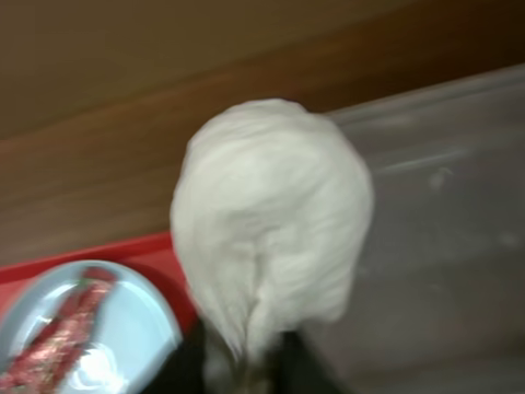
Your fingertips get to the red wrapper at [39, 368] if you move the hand 17.4cm left, 18.8cm down and 14.0cm forward.
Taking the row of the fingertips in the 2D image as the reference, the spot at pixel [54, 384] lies below it.
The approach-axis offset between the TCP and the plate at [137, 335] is 15.1cm.
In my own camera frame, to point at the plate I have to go down.
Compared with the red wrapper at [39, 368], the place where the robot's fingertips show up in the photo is higher.
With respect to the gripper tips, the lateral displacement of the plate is 8.9cm left.
